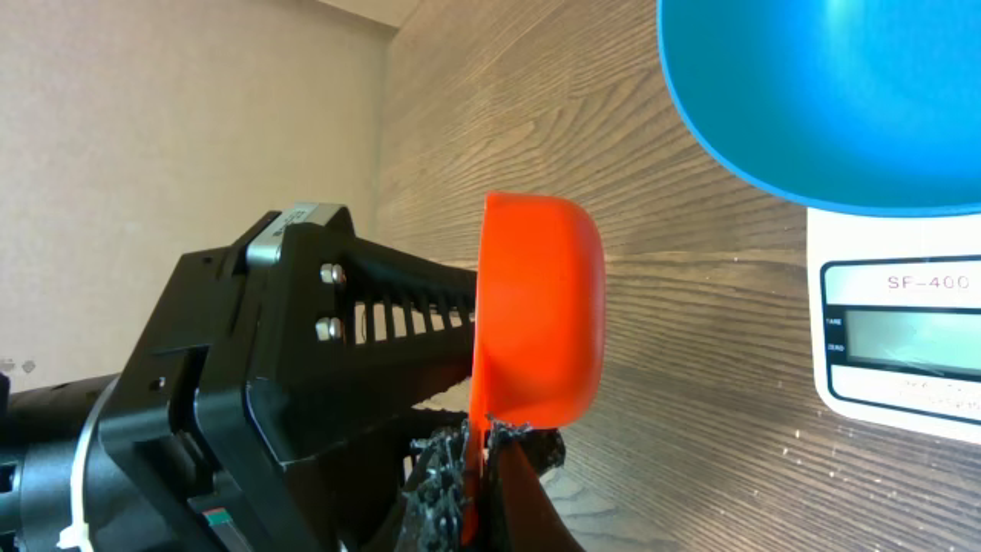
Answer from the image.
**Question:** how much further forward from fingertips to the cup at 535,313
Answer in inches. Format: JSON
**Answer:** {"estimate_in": 0.6}

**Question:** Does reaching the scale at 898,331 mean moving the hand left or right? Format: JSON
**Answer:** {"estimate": "right"}

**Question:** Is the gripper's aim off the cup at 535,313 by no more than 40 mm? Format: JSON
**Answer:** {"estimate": true}

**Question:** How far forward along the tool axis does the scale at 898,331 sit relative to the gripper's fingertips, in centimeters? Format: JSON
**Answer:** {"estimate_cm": 8.3}

